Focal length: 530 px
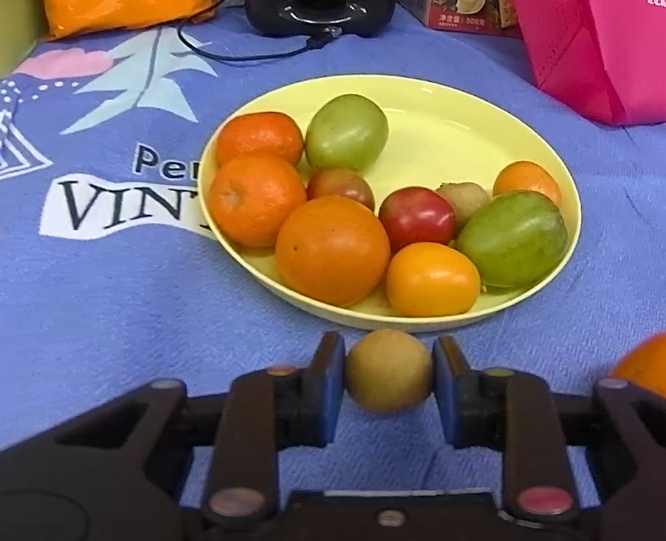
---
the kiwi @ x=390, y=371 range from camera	135 mm
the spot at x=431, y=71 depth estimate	350 mm
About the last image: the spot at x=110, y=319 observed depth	182 mm
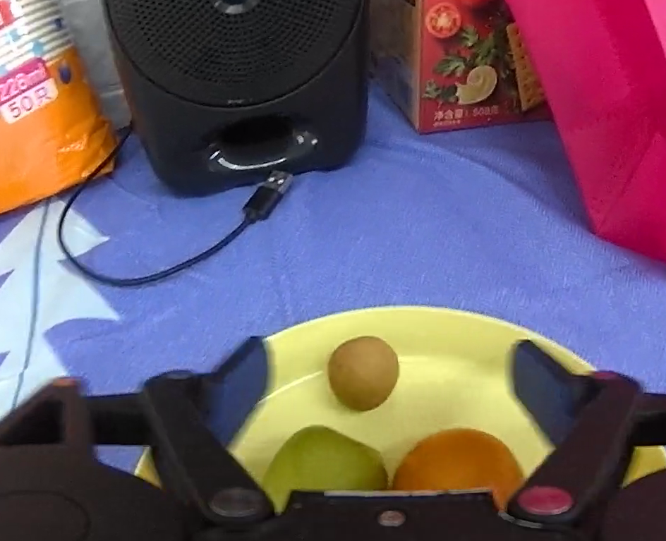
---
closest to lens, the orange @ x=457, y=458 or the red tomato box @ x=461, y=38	The orange
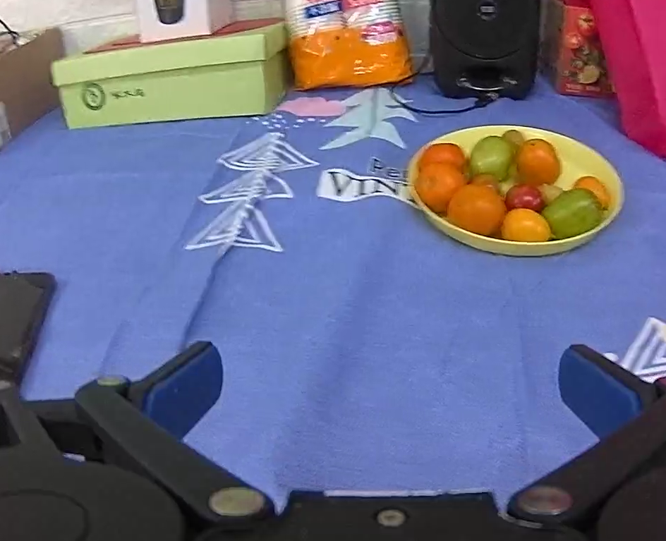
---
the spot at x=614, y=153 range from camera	458 mm
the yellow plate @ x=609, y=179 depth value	402 mm
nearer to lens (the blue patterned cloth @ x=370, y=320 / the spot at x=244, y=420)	The spot at x=244, y=420
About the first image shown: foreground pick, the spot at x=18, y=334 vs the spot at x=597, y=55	The spot at x=18, y=334
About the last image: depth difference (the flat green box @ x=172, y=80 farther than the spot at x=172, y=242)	156 mm
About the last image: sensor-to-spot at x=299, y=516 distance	62 mm
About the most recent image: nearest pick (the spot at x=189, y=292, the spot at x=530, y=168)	The spot at x=189, y=292
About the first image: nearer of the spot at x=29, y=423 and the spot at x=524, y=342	The spot at x=29, y=423
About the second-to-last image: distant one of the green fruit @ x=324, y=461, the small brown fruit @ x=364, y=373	The small brown fruit
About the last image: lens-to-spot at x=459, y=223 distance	373 mm
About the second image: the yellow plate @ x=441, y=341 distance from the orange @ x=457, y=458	64 mm
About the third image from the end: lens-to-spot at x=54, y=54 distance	337 mm
